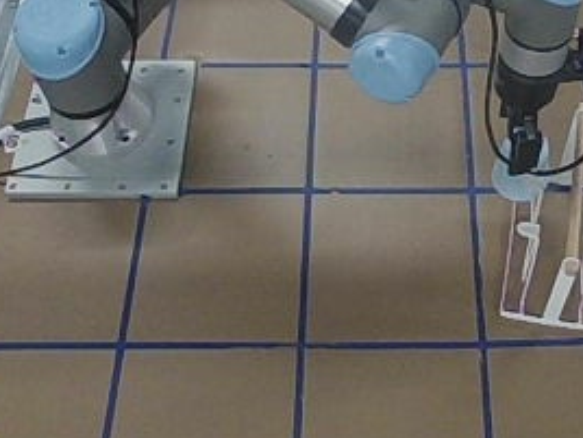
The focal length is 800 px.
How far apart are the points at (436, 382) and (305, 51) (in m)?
0.59
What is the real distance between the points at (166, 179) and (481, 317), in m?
0.50
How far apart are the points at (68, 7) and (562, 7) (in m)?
0.64
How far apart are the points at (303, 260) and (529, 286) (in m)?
0.32
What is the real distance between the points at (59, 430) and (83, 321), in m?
0.15
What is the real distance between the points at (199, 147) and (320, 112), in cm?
19.4
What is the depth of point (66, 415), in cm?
102.0
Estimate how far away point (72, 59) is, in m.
1.03
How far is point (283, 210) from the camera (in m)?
1.16
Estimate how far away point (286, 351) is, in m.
1.05
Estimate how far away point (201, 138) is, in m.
1.23
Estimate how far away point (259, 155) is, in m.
1.21
